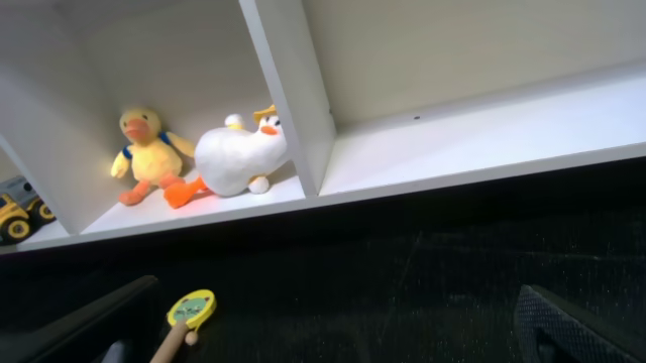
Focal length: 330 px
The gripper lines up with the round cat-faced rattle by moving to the left.
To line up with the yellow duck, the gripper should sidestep left.
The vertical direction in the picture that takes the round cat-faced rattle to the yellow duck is up.
